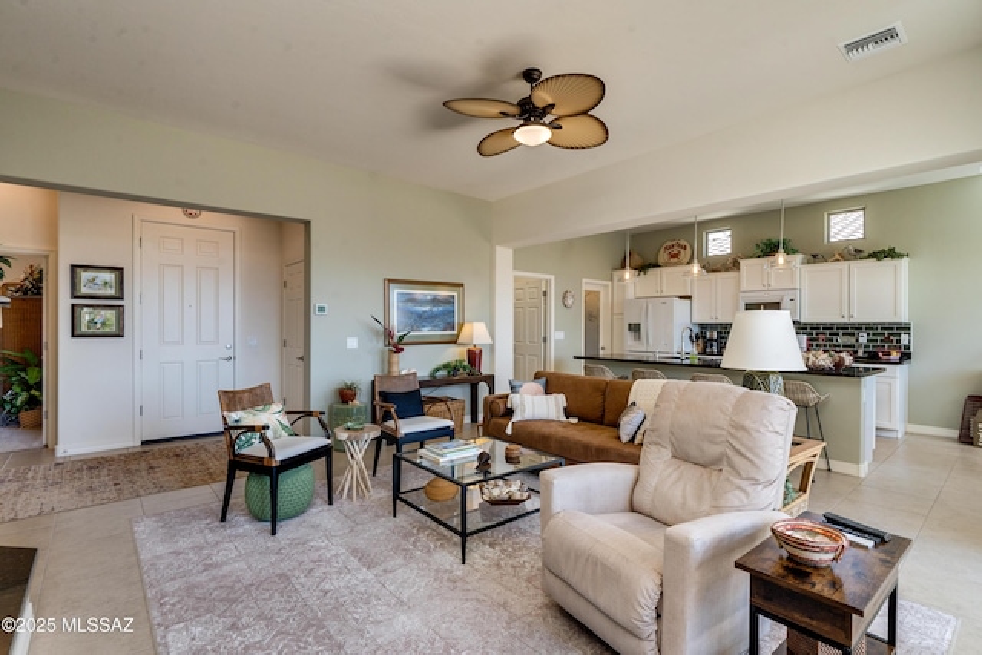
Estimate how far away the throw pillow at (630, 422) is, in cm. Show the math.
Opposite edges: (638, 406), (621, 441)
Real size: about 29.4 cm
Size in the image = sqrt((638 - 621)^2 + (441 - 406)^2) = 39 px
Focal length: about 470 px
Depth = focal length * real size / size in the image = 470 * 29.4 / 39 = 354.3 cm
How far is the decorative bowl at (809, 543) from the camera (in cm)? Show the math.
Opposite edges: (771, 530), (844, 552)
Real size: about 24.2 cm
Size in the image = sqrt((844 - 771)^2 + (552 - 530)^2) = 76 px
Depth = focal length * real size / size in the image = 470 * 24.2 / 76 = 149.7 cm
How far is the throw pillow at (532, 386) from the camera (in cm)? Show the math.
Opposite edges: (510, 388), (546, 385)
Real size: about 35.1 cm
Size in the image = sqrt((546 - 510)^2 + (388 - 385)^2) = 36 px
Depth = focal length * real size / size in the image = 470 * 35.1 / 36 = 458.2 cm
